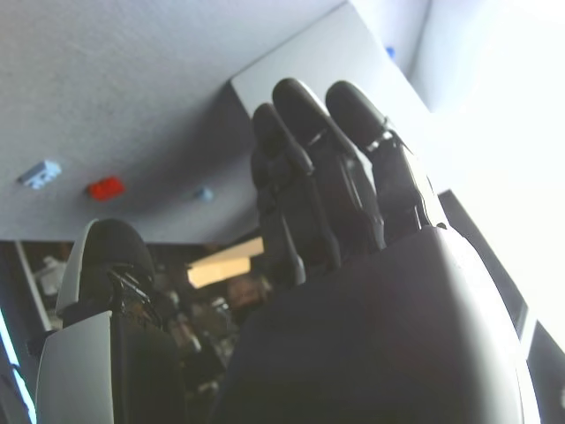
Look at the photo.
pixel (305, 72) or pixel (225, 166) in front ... Pixel (305, 72)
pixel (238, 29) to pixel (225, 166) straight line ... 0.235 meters
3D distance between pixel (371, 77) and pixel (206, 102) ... 0.172 meters
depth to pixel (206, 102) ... 0.311 meters
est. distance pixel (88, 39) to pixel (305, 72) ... 0.174 meters
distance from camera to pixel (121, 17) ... 0.195 meters
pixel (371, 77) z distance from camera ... 0.268 meters
